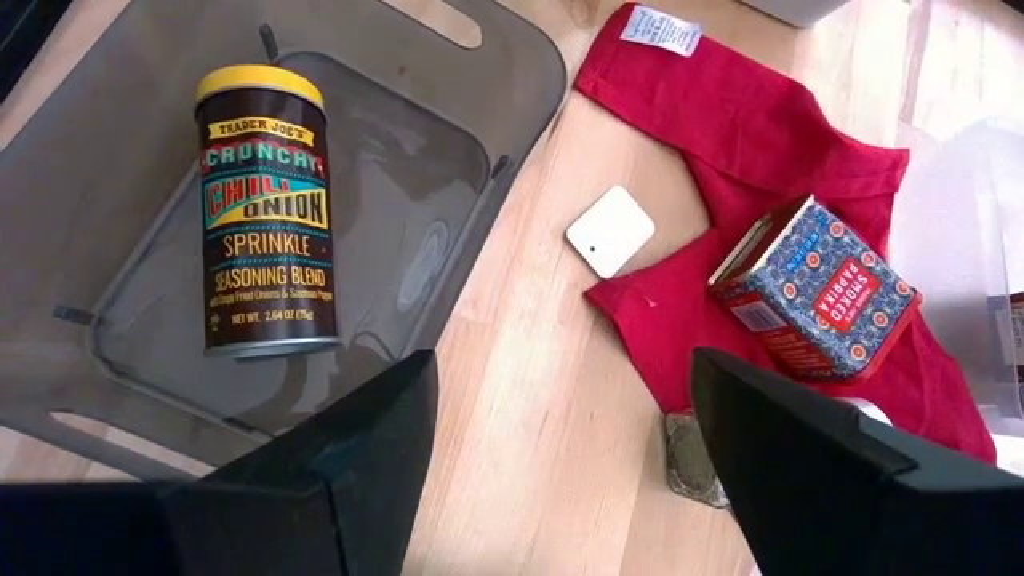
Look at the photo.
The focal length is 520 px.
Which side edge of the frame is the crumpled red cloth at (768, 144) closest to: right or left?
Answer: right
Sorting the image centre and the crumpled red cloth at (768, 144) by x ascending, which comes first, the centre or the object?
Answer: the centre
